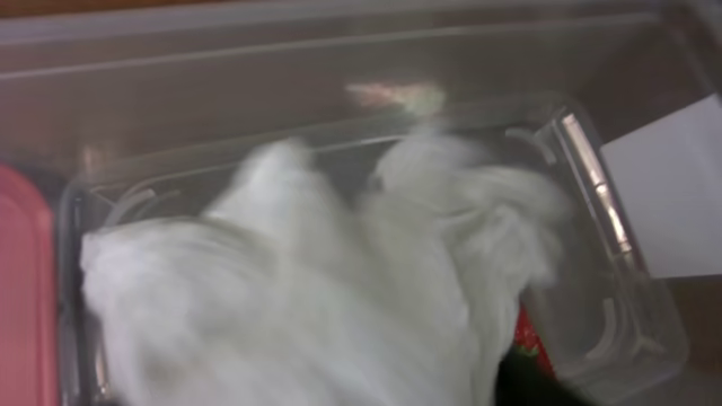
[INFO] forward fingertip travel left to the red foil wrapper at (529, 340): 3.3 in
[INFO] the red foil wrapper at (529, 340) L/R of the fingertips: Right
